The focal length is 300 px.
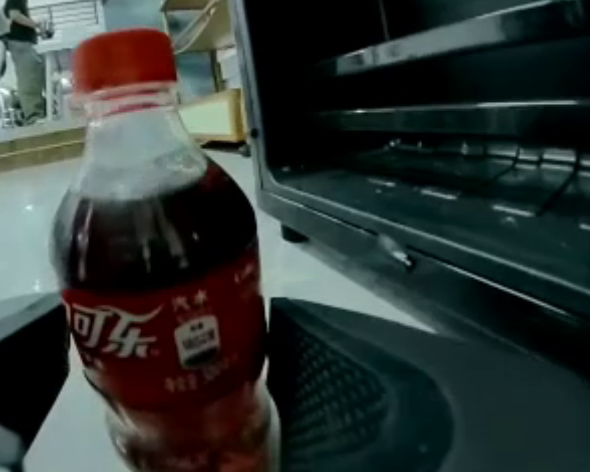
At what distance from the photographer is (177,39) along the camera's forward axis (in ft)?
3.550

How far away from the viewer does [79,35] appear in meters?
1.824

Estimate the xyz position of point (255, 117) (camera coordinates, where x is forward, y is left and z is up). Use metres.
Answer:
(0.248, 0.029, 0.100)

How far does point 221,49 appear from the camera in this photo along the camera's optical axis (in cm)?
113.1

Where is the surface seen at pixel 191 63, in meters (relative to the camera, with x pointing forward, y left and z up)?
(1.144, 0.416, 0.758)

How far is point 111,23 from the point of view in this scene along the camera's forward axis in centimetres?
91.1

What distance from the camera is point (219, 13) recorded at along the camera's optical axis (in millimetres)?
691

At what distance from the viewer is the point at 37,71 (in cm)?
172.3

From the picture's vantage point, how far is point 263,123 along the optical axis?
0.249 metres

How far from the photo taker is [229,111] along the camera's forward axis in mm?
754

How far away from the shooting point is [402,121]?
0.194m
